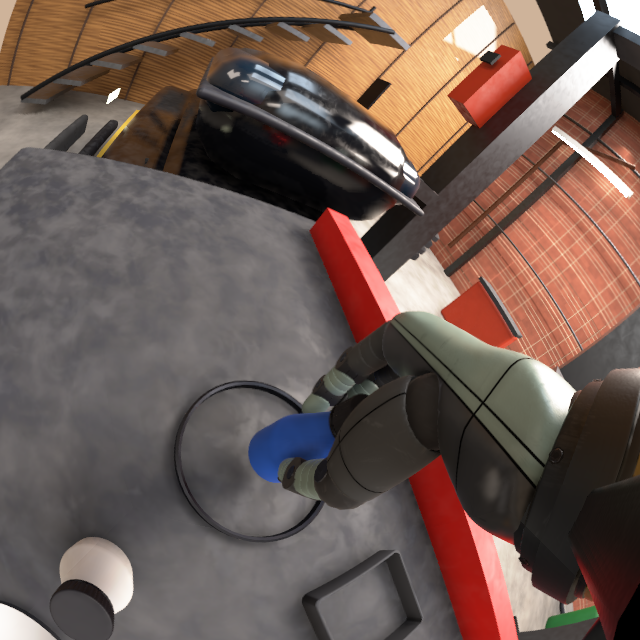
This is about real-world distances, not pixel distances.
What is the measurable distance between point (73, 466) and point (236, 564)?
0.162 meters

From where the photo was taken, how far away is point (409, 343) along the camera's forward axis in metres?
0.114

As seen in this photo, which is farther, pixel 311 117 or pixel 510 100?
pixel 510 100

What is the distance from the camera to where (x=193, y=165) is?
759 millimetres

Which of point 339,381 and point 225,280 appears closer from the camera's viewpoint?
point 339,381

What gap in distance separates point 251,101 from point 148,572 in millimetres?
877

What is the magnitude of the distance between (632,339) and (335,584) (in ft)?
4.700

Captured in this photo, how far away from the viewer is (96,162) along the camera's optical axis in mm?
316

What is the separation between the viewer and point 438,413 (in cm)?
7.7

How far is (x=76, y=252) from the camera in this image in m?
0.233

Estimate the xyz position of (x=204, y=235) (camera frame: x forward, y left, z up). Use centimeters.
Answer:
(38.8, 17.8, 13.0)

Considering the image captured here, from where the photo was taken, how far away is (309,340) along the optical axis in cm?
39.7

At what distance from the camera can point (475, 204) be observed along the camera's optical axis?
4718 millimetres

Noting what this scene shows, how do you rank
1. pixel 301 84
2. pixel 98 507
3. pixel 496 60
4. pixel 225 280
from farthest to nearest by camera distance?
pixel 496 60 > pixel 301 84 > pixel 225 280 > pixel 98 507

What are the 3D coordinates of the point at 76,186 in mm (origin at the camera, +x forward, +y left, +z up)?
(269, 370, 203)

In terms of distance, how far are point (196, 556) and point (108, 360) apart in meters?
0.195

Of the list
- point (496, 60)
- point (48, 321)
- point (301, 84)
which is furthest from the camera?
point (496, 60)

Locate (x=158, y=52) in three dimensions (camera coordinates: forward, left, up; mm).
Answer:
(1232, 1341, 2221)

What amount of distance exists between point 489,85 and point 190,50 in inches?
124.01

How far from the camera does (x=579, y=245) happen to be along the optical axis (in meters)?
3.106

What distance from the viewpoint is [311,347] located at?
1.285 ft

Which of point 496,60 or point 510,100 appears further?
point 510,100

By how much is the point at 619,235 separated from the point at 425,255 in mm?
3815
